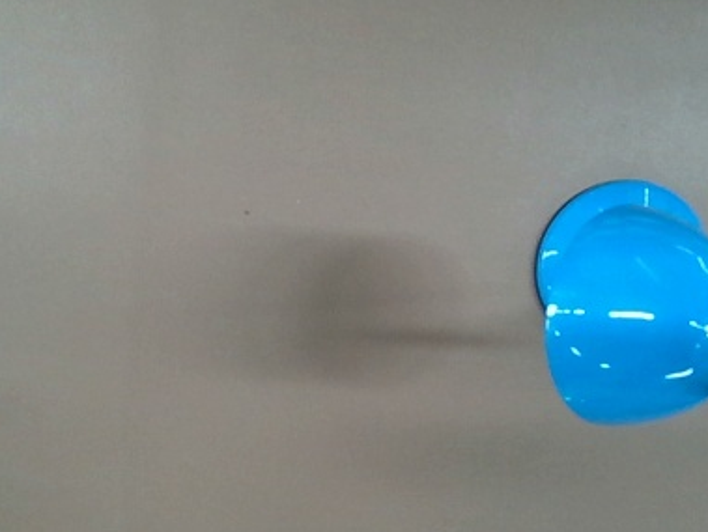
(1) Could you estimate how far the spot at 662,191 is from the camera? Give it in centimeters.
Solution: ~62 cm.
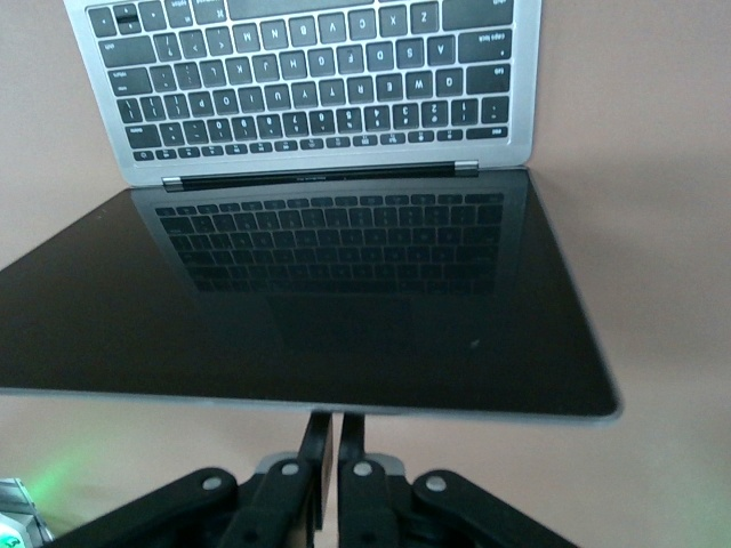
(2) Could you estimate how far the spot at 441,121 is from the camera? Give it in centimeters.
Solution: ~29 cm.
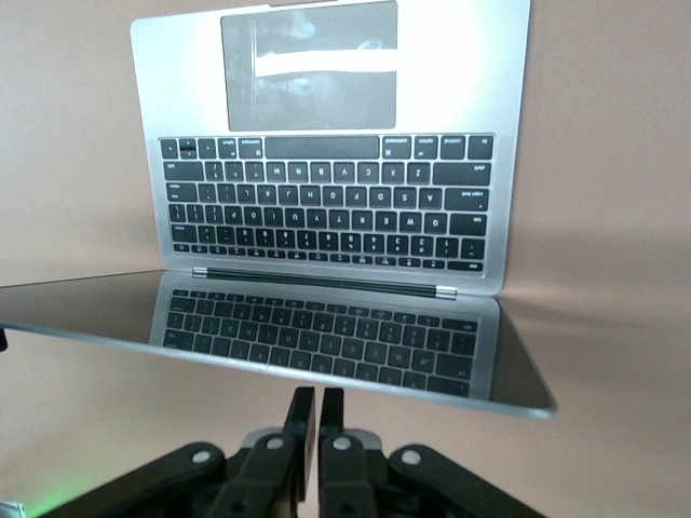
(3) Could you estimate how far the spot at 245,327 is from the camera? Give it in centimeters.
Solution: ~22 cm.
